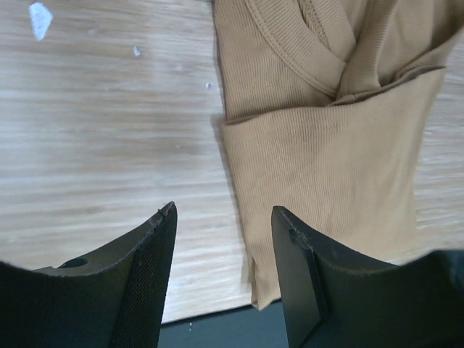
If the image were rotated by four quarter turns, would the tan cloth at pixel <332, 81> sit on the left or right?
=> right
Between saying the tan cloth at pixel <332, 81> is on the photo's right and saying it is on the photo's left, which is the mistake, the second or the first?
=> the second
